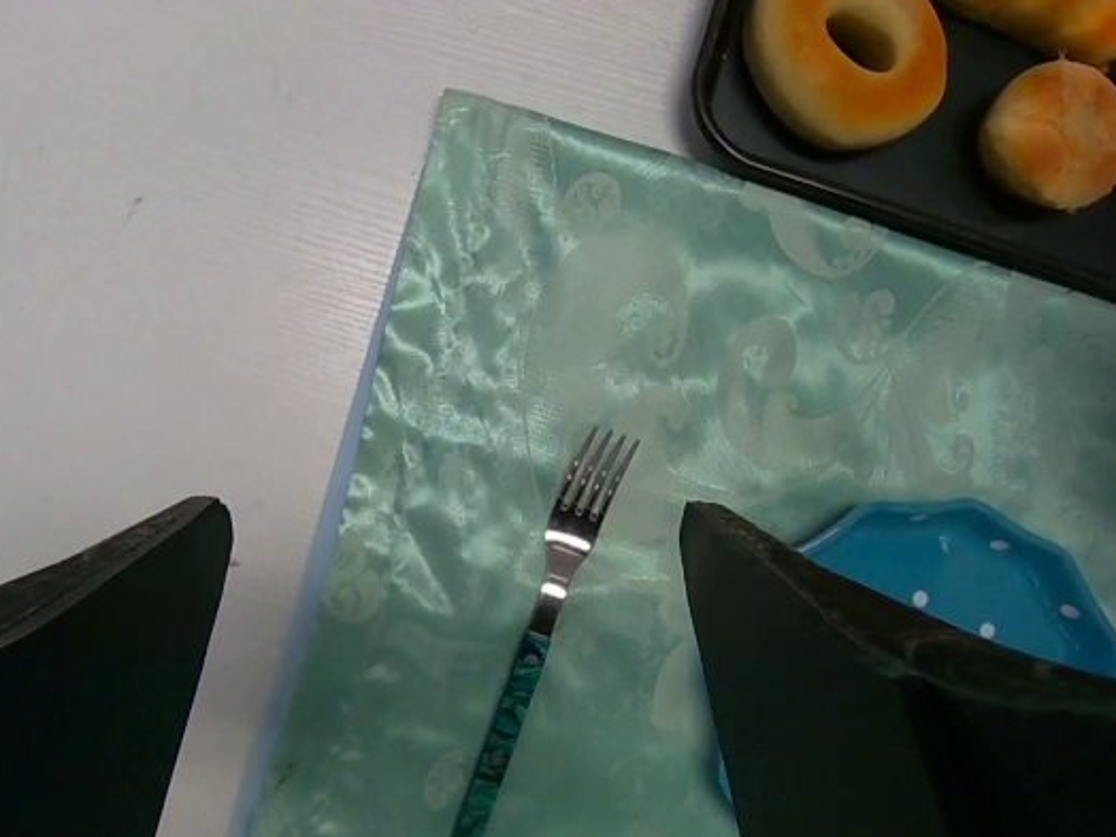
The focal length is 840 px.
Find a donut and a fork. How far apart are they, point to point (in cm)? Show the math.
Donut: at (844, 41), depth ≈ 38.2 cm
Fork: at (597, 467), depth ≈ 38.7 cm
Difference in the image plane ≈ 22.7 cm
Depth difference = 38.7 - 38.2 = 0.5 cm
Straight-line distance = √(difference in the image plane² + depth difference²) = √(22.7² + 0.5²) = 22.7 cm
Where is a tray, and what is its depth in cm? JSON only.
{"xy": [925, 186], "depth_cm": 40.5}
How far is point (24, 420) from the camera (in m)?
0.373
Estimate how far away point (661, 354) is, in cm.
39.1
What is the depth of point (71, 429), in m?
0.375
